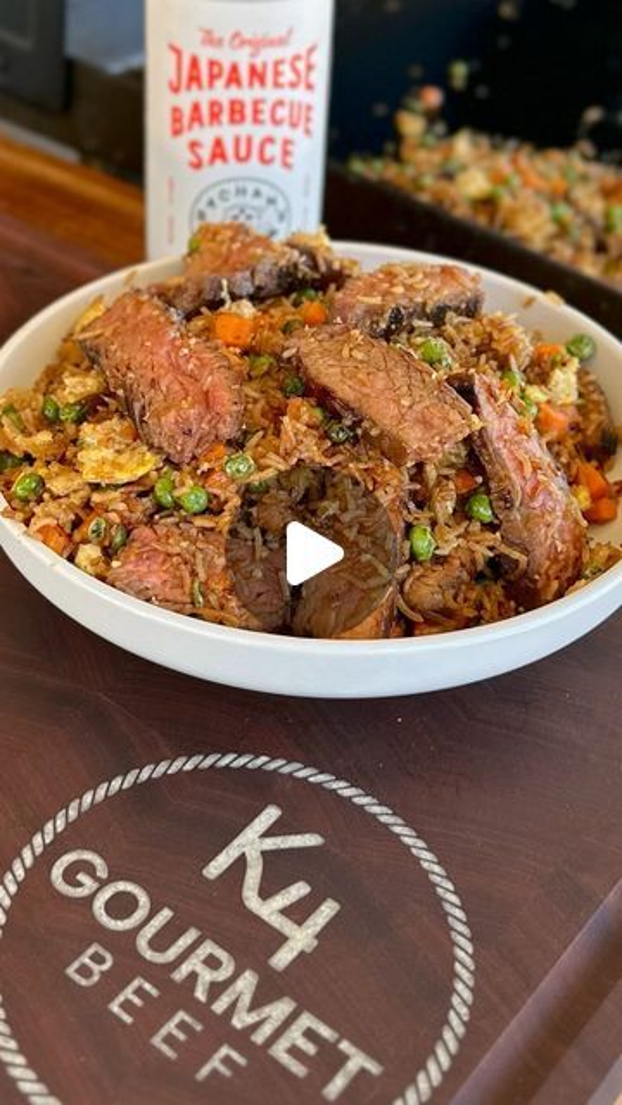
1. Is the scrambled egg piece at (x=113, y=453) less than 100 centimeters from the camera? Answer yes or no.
Yes
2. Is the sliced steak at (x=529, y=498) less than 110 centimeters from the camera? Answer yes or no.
Yes
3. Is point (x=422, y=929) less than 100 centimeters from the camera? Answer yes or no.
Yes
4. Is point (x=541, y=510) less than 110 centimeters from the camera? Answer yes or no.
Yes
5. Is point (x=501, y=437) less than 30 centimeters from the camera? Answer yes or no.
No
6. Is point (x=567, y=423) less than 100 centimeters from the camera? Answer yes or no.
Yes
